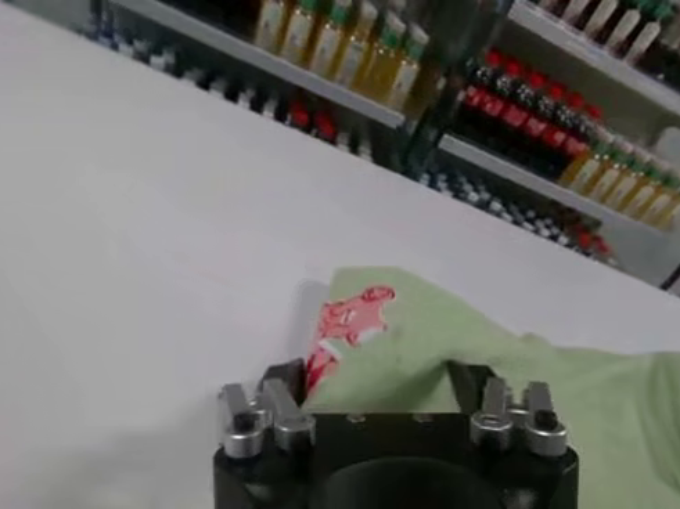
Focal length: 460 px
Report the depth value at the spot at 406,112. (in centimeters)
Approximately 121.8 centimeters.

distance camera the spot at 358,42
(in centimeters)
Approximately 114.6 centimeters.

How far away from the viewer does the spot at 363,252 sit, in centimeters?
Approximately 36.5 centimeters.

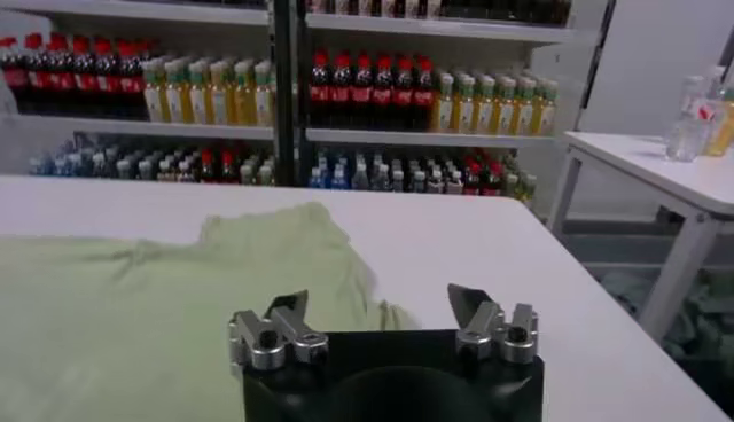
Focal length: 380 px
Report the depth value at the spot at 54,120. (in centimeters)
Approximately 124.6 centimeters.

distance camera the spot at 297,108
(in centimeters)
Approximately 119.6 centimeters.

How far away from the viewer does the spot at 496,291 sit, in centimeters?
Approximately 41.7 centimeters.

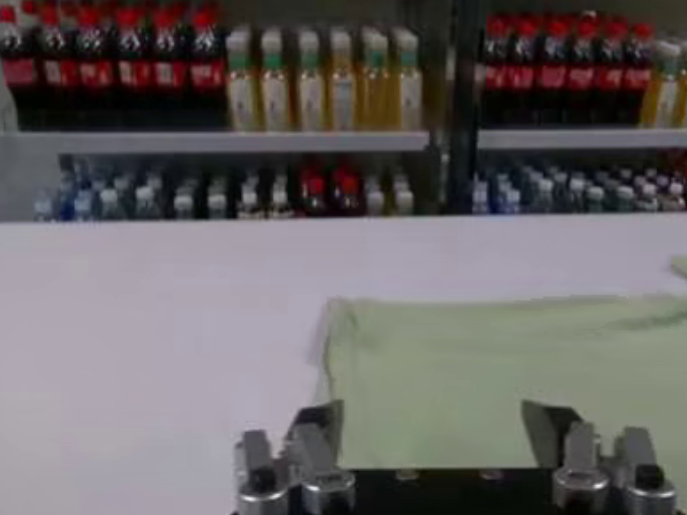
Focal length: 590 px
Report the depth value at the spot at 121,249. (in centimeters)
Approximately 56.6 centimeters.

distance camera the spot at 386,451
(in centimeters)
Approximately 32.0 centimeters.

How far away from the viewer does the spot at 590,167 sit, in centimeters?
Approximately 158.9 centimeters.

